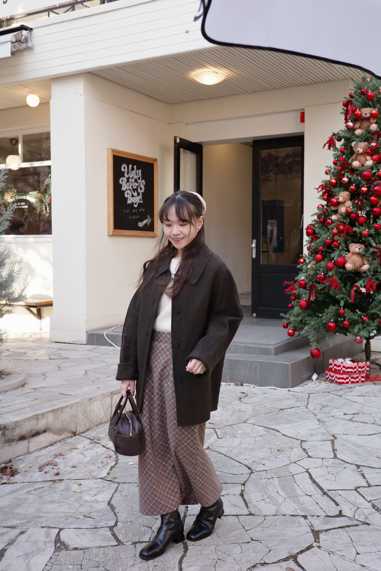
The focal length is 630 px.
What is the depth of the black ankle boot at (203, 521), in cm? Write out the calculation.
Edges: (220, 497), (193, 541)
Actual size ≈ 23.7 cm
Size in the image = √((220 - 193)² + (541 - 497)²) = 52 px
Depth = focal length · actual size / size in the image = 630 · 23.7 / 52 = 287.1 cm
